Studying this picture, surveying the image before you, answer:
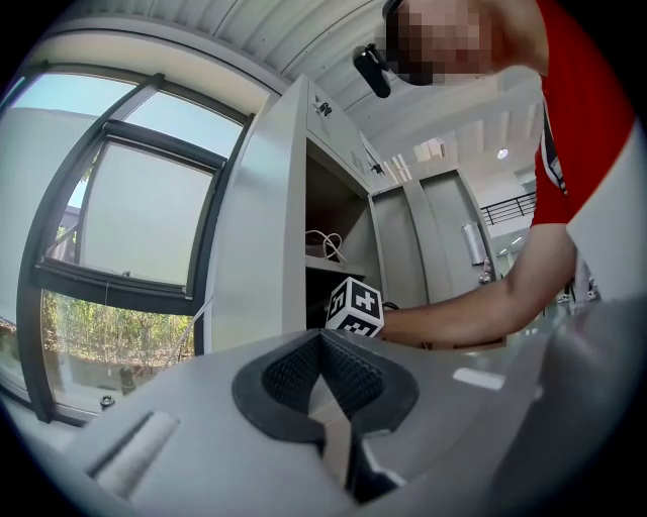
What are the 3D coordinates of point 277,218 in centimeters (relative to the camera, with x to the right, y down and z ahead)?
(-5.4, -4.6, 17.5)

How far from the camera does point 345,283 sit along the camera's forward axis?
25.0cm

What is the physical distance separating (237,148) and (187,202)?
1.642ft

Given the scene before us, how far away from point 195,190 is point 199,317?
2.370 feet

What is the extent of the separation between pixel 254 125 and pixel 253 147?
2.091ft

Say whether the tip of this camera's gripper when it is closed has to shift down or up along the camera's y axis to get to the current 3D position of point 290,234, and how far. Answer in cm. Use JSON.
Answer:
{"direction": "up", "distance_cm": 7.8}

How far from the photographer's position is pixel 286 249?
155 mm

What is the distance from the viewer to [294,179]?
188mm

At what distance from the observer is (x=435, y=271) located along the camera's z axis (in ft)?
0.92

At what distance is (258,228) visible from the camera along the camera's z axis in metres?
0.21

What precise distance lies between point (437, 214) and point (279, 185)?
0.34 metres

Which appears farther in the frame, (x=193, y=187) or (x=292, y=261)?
(x=193, y=187)

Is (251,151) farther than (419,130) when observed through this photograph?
No

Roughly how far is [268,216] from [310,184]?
228 millimetres

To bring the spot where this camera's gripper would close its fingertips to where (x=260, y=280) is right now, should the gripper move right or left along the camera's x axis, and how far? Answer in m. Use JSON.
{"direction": "left", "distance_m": 0.084}

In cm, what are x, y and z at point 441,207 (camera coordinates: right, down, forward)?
(27.9, -11.7, 29.8)

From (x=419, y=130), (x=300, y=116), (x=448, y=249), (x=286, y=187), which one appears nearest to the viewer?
(x=286, y=187)

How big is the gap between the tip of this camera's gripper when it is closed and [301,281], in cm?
6.6

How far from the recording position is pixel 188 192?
0.68 m

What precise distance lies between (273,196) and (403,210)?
315mm

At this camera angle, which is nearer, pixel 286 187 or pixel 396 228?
pixel 286 187

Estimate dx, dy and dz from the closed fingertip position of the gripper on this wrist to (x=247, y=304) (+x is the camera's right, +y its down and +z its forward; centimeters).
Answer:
(-11.3, 1.3, 8.5)

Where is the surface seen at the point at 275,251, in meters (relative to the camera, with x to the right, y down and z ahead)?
(-0.052, -0.006, 0.162)

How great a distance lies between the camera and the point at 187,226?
0.67 m

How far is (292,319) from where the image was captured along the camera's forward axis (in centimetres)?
14.2

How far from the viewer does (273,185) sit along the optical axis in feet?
0.69

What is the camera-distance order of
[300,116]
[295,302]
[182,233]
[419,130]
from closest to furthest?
[295,302] → [300,116] → [182,233] → [419,130]
